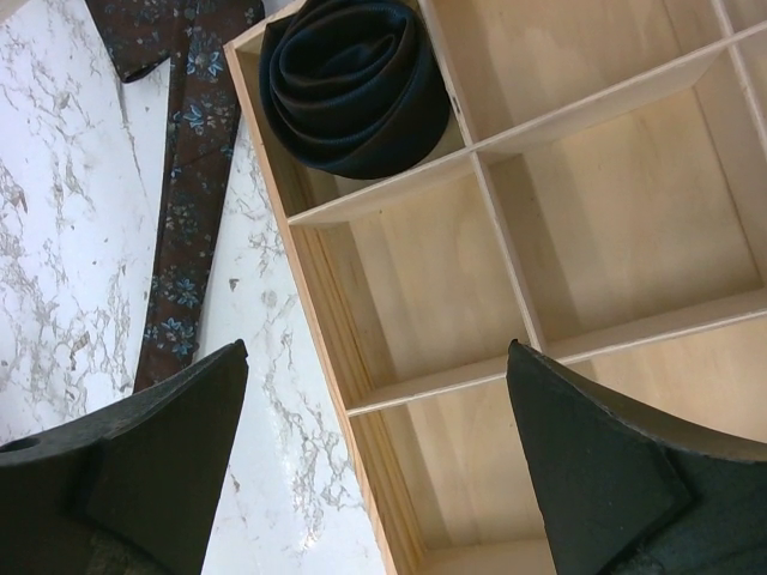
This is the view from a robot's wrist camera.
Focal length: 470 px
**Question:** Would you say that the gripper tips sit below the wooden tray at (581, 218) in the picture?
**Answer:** Yes.

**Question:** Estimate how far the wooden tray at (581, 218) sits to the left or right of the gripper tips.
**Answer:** 11.0 cm right.

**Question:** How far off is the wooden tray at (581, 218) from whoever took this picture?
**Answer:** About 25.0 cm.

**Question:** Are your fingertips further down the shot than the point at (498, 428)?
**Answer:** No.

